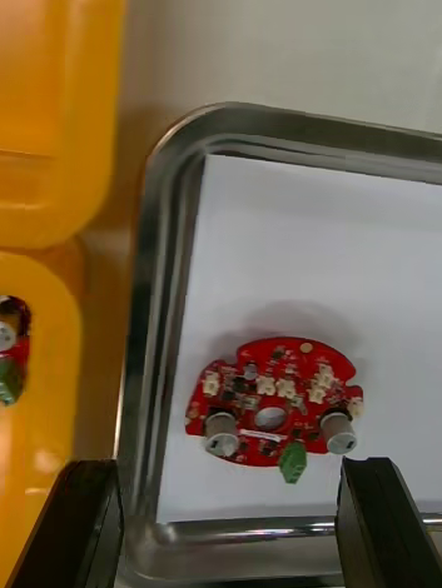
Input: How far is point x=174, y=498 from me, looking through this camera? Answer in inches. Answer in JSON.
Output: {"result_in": 11.4}
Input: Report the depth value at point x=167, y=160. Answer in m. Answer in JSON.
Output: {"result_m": 0.188}
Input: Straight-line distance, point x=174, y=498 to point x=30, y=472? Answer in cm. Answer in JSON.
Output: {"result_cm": 12.0}
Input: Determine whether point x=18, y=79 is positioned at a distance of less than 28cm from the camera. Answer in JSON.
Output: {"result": true}
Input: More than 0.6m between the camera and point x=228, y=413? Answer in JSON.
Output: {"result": false}
